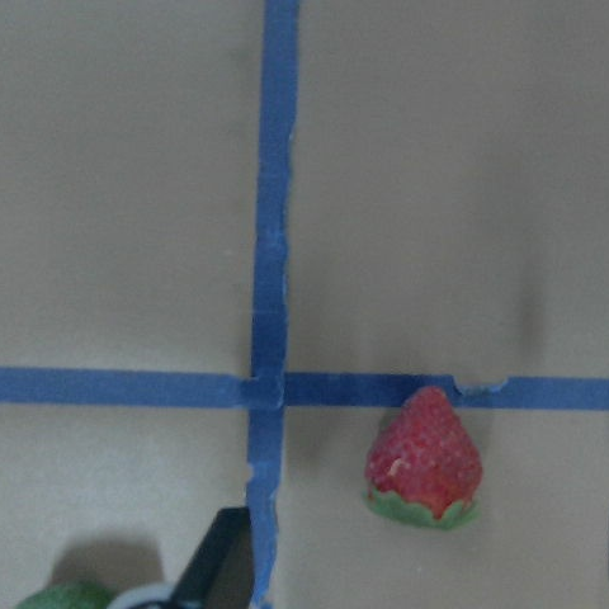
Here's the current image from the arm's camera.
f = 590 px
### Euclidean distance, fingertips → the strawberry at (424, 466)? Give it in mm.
Estimated at 23mm.

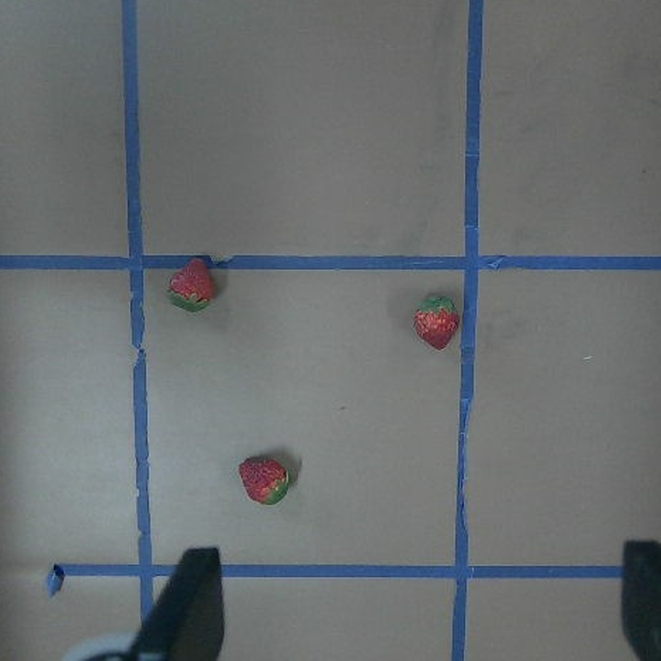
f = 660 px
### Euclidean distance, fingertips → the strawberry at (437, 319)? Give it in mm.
Estimated at 299mm.

